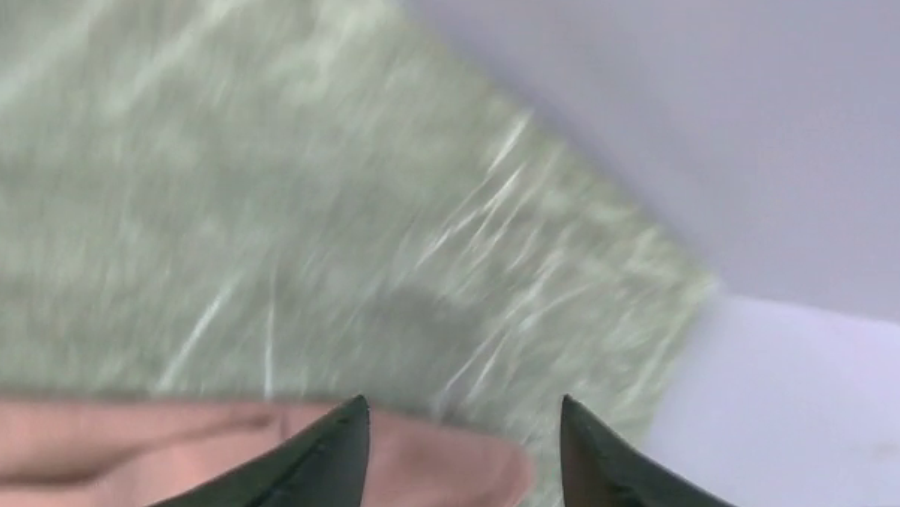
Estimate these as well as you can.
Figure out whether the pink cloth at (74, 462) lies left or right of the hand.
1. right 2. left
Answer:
2.
